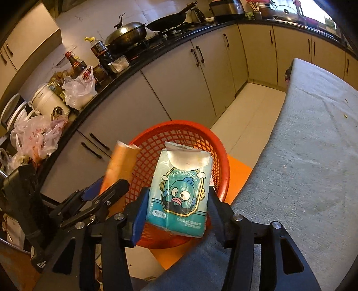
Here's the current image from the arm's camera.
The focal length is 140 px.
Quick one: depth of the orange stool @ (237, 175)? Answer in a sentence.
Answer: It's about 30.0 cm away.
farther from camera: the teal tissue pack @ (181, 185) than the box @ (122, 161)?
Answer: No.
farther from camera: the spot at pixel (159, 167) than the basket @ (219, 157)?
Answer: No.
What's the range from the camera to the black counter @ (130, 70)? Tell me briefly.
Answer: 50.0 cm, roughly.
